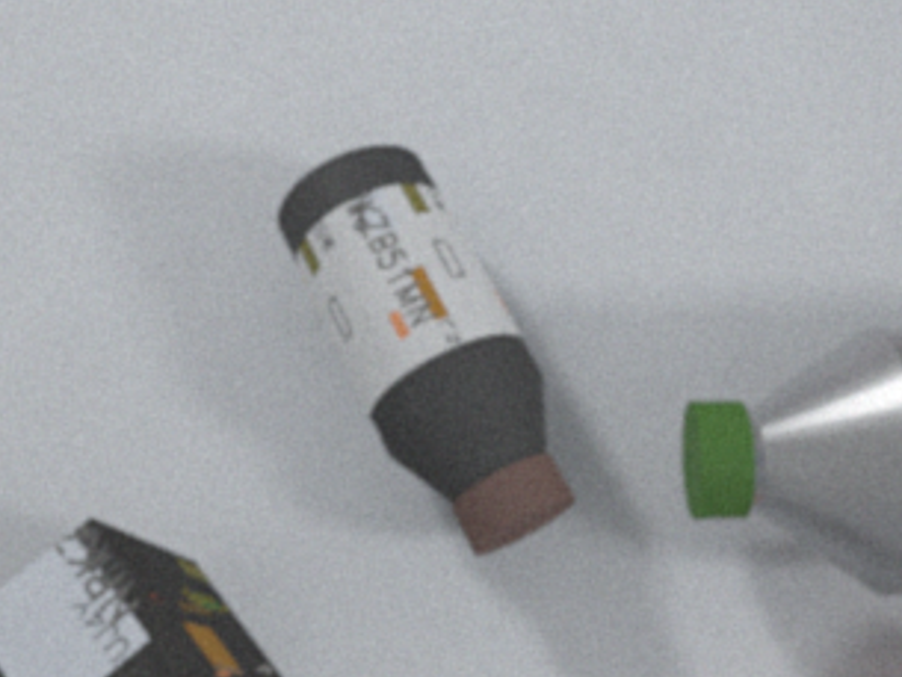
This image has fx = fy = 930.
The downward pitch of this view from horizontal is 68°.
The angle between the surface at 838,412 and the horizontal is 37°.
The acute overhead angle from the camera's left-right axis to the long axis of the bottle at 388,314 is 64°.
